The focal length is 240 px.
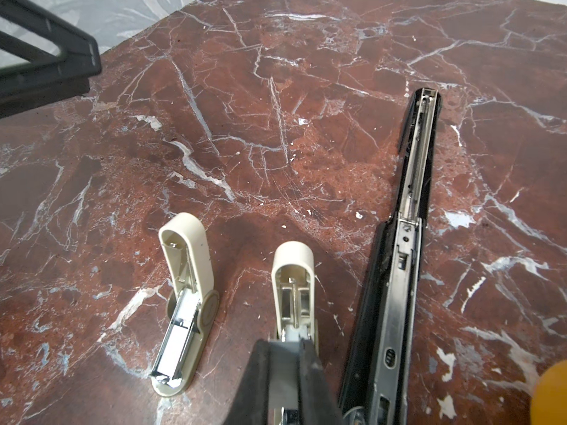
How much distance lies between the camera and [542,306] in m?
0.161

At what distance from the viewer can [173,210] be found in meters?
0.228

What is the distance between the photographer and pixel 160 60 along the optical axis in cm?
36.5

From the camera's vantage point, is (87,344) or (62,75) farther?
(87,344)

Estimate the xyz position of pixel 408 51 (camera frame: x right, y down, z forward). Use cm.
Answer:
(16.0, -19.3, 31.0)

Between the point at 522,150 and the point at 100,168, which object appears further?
the point at 100,168

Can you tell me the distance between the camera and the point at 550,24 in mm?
305

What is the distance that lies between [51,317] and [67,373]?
0.156 feet

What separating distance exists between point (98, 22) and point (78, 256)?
0.432m

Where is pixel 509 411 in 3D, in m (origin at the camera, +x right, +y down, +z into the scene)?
(0.129, 0.106, 0.138)

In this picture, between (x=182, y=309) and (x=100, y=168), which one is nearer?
(x=182, y=309)

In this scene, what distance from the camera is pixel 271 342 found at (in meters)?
0.093

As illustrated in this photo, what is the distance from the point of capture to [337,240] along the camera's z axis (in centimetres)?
19.8

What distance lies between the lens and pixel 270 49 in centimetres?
34.5

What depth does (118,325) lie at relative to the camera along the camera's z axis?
0.182 meters

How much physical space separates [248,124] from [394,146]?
158mm

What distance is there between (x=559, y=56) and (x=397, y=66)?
0.563 ft

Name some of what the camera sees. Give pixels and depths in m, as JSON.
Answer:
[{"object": "hinged-open cream stapler", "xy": [293, 280], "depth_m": 0.127}]
